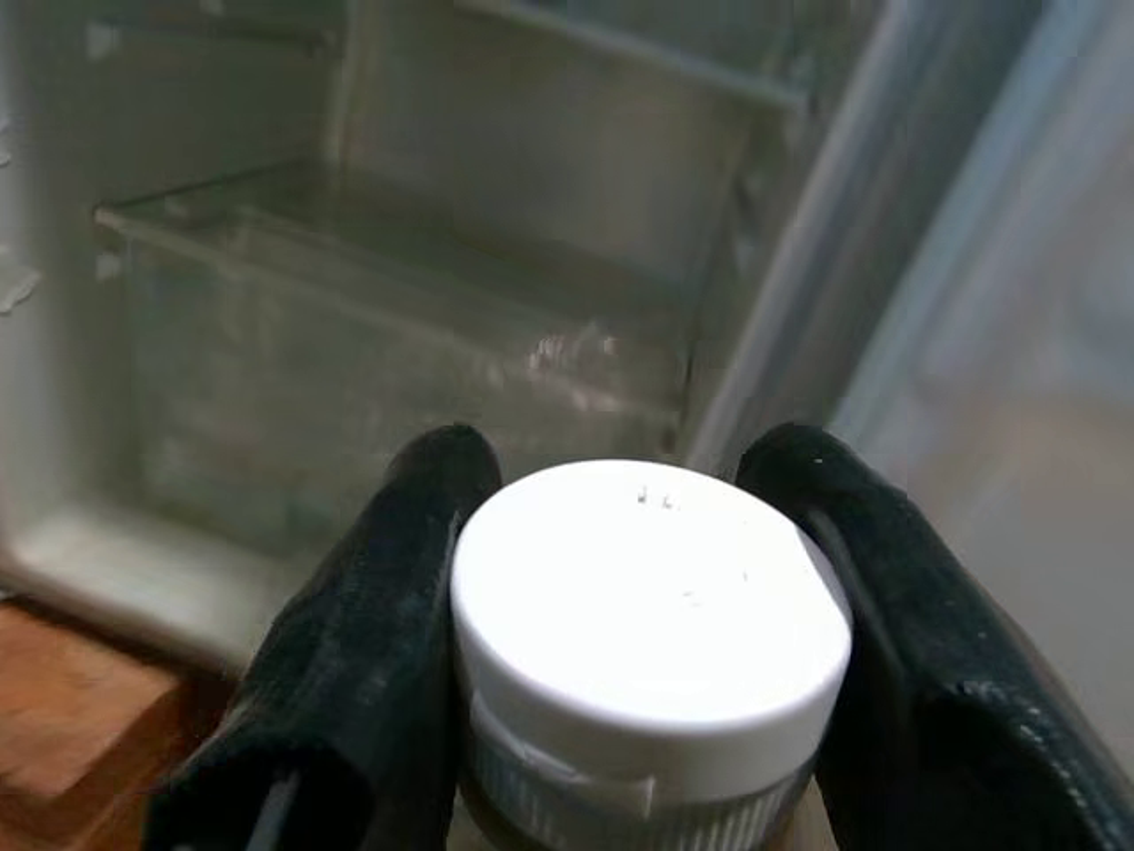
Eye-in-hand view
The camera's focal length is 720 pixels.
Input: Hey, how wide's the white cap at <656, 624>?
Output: About 34 mm
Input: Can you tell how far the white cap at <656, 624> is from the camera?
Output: About 62 mm
